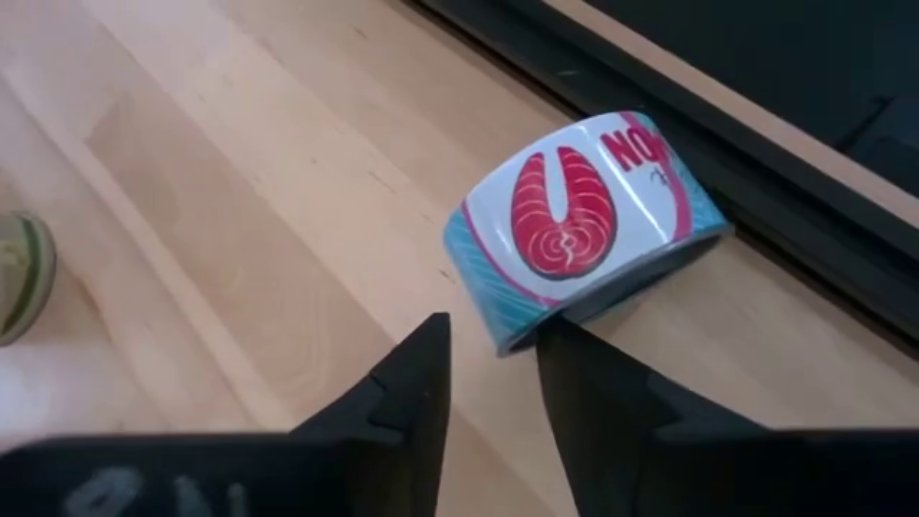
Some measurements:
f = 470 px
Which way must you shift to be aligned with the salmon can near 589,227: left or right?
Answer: From what I can see, right.
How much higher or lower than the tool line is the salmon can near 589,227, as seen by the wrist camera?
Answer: Roughly 1.2 in up.
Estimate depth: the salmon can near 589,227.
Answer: Around 3.4 in.
